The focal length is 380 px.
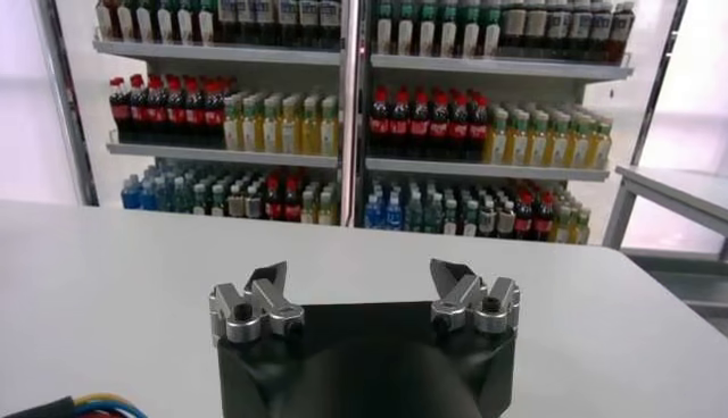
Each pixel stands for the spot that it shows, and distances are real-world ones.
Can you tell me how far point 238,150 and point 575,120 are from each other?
3.991 ft

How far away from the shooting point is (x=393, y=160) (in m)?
1.36

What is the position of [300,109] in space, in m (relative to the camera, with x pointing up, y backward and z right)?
(0.390, -1.415, -0.253)

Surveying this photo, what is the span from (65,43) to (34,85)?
0.970 ft

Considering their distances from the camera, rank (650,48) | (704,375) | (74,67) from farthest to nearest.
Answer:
(74,67) > (650,48) > (704,375)

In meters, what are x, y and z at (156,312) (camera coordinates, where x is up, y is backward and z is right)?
(-0.103, -0.387, -0.219)

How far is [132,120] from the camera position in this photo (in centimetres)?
140.1

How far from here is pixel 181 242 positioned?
533 millimetres

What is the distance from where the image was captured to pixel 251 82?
1.62 meters

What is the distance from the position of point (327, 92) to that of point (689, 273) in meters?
2.23

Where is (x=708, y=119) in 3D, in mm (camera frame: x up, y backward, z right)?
(457, -1824, 1656)

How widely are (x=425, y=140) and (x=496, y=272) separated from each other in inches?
36.82

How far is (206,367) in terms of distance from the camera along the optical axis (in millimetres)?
321

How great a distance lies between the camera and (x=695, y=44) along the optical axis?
1.71 meters

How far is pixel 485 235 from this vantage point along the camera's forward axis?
1.44 m

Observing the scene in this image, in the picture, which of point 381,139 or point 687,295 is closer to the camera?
point 381,139

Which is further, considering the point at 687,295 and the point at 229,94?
the point at 687,295

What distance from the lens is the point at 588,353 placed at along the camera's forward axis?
36.1 centimetres

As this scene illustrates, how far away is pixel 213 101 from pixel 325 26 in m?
0.48

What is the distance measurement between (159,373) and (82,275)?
21.8cm

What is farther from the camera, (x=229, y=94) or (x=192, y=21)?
(x=229, y=94)

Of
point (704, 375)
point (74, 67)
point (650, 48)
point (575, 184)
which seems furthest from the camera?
point (74, 67)

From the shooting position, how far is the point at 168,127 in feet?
4.59
